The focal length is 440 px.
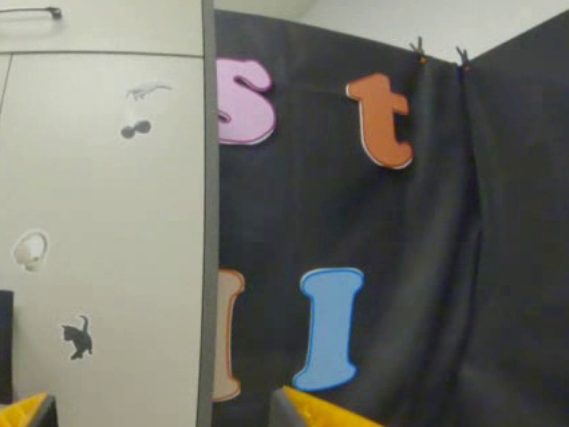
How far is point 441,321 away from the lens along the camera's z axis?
104.8cm

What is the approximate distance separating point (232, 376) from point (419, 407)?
1.762ft

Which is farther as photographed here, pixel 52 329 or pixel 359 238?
pixel 359 238

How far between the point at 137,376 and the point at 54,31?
0.512 metres

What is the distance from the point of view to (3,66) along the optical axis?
0.434 m

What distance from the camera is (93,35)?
1.595 ft

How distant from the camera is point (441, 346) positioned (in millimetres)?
1036

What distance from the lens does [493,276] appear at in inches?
41.04

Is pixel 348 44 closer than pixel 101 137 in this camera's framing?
No

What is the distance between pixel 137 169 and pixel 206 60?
0.643 ft

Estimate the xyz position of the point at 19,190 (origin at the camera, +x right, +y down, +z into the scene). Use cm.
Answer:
(-29.5, -3.1, 41.6)

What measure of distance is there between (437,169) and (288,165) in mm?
443

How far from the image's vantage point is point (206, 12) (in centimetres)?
56.0

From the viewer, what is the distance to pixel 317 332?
93.1cm

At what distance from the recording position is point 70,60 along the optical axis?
46.7 centimetres

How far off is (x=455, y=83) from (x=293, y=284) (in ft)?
2.880

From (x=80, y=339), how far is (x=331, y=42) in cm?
102.2

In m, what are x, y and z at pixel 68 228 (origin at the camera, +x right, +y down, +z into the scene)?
(-0.235, 0.018, 0.429)

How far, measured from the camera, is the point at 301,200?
94.6cm

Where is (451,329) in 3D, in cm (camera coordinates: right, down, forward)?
(45.8, 33.2, 104.6)

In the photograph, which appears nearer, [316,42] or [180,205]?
[180,205]
